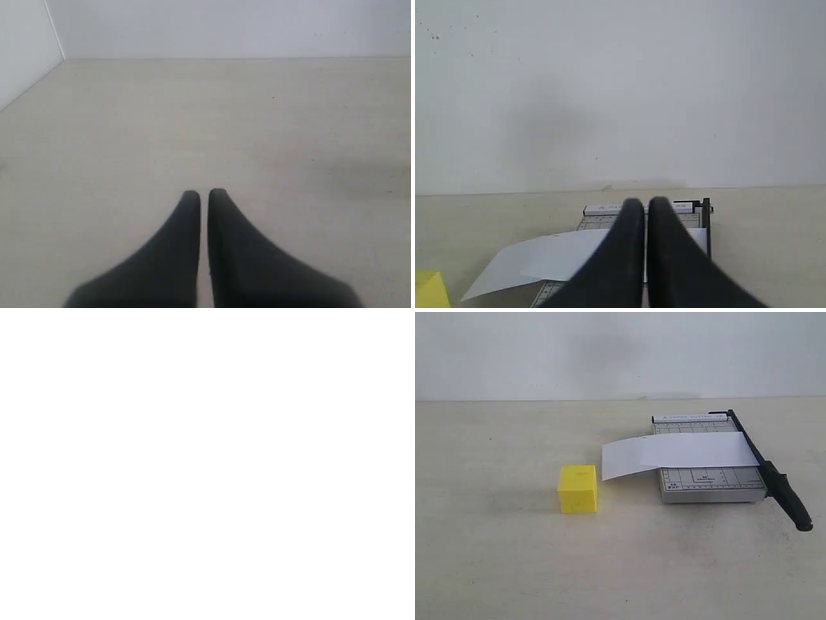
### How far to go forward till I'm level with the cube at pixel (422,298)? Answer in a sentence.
Looking down the gripper's axis, the fingertips are behind the cube at pixel (422,298) by 0.226 m.

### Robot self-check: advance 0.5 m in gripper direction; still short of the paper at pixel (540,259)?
no

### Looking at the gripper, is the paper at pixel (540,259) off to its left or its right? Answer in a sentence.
From the hand's current position, the paper at pixel (540,259) is to the left.

